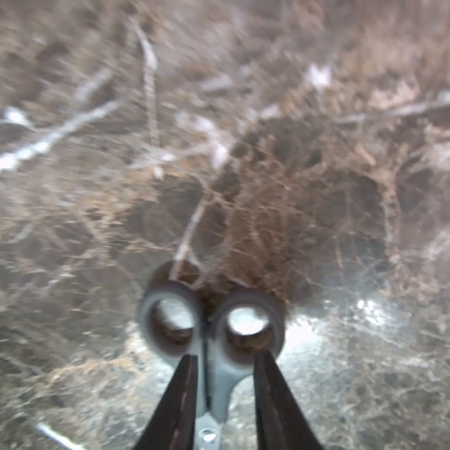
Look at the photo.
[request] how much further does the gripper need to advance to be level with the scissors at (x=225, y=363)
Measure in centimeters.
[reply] 0.9
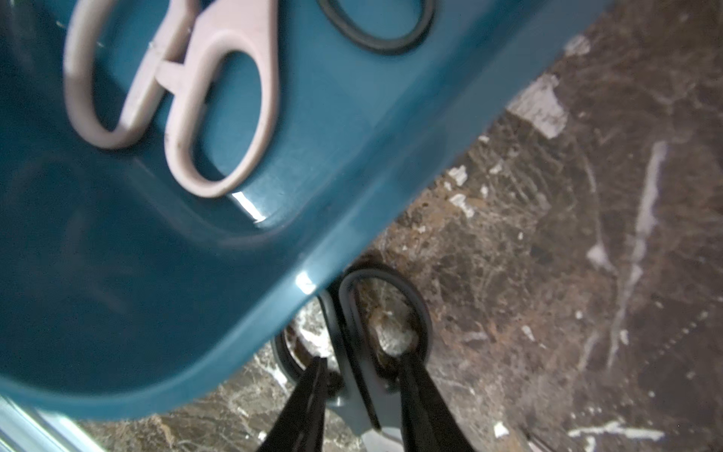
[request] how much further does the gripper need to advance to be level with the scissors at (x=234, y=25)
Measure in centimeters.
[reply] 3.5
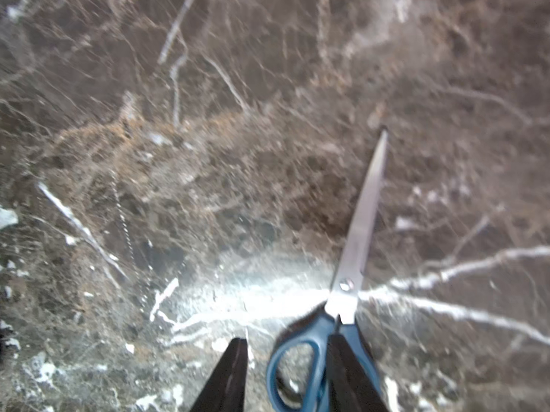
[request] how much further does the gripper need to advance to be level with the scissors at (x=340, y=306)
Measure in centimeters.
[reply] 4.4
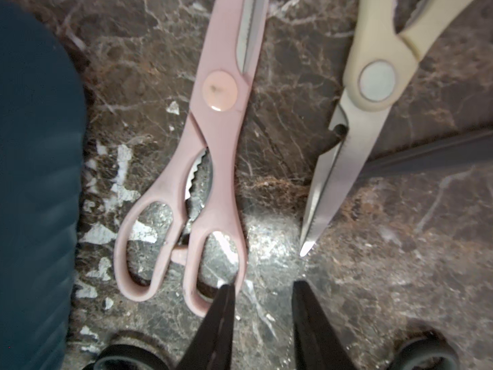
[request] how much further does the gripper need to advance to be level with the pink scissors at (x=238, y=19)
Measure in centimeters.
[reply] 5.1
